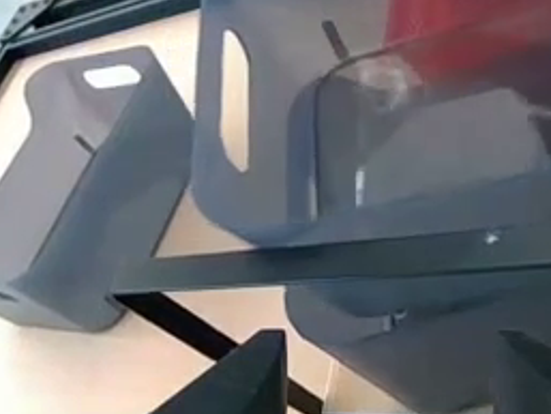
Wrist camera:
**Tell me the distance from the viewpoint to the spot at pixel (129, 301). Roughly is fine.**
The depth is 20 cm.

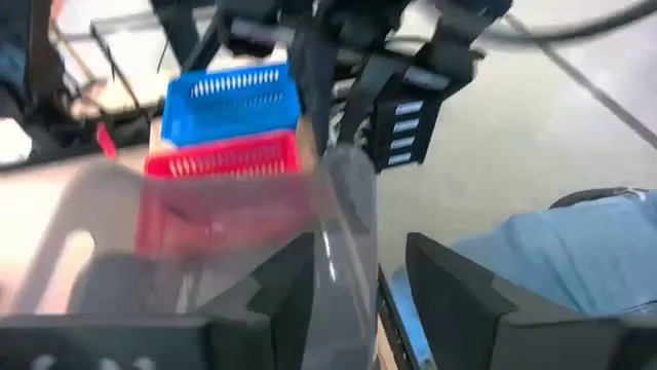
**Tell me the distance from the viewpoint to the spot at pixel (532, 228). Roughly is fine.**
The depth is 56 cm.

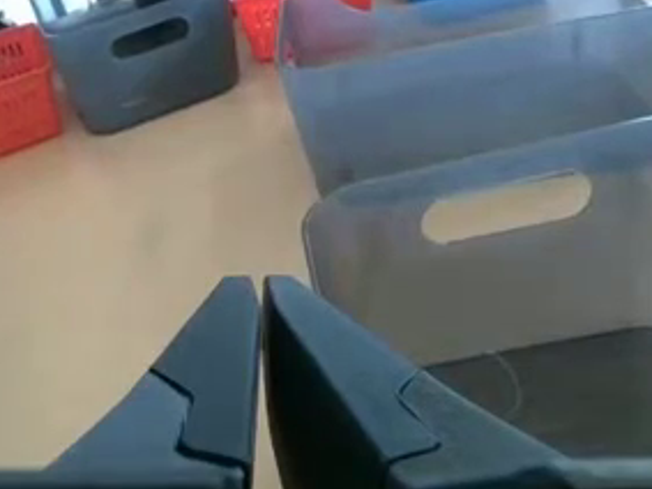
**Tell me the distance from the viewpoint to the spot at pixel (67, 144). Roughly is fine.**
The depth is 54 cm.

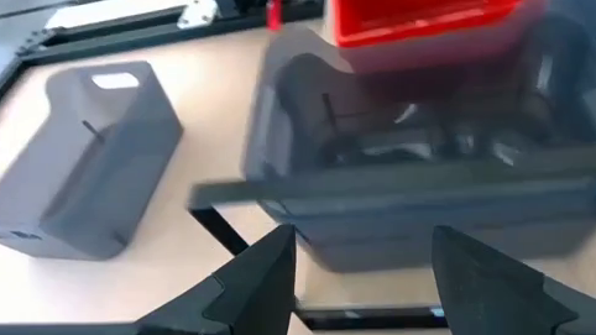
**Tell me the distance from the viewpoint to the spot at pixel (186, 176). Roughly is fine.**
The depth is 42 cm.

